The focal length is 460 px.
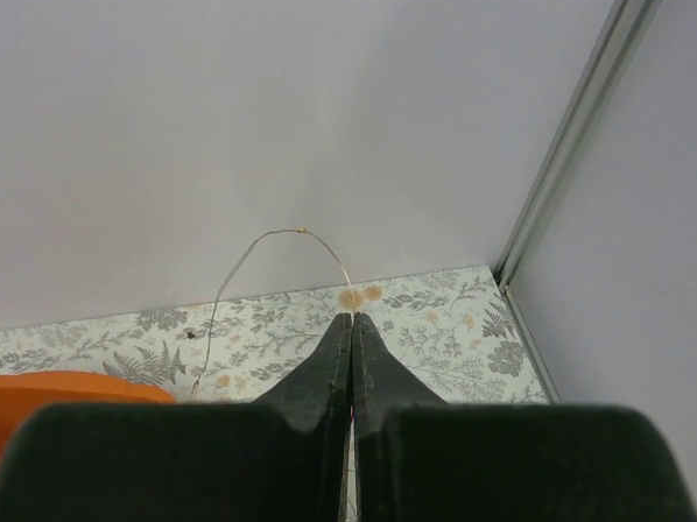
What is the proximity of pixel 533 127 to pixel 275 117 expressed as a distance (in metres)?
0.320

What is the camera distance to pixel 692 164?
420 millimetres

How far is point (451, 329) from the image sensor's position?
725 mm

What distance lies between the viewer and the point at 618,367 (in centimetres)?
55.3

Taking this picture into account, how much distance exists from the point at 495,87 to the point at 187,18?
328mm

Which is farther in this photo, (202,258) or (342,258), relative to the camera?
(342,258)

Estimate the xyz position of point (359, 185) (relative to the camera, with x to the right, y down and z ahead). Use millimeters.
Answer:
(15, -98, 599)

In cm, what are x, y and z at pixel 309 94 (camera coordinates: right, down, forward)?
(-4.1, -17.5, 48.3)

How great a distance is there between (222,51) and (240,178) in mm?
158

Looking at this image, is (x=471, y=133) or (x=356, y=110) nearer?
(x=356, y=110)

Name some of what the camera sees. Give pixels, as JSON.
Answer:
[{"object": "thin wire", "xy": [298, 231]}]

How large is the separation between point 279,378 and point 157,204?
0.296 m

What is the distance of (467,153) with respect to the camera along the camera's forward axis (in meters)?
0.586

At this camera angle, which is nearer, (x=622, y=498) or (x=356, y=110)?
(x=622, y=498)

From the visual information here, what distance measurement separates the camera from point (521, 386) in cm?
66.6

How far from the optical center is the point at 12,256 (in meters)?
0.592

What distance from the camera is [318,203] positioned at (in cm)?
61.2

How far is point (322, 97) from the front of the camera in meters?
0.488
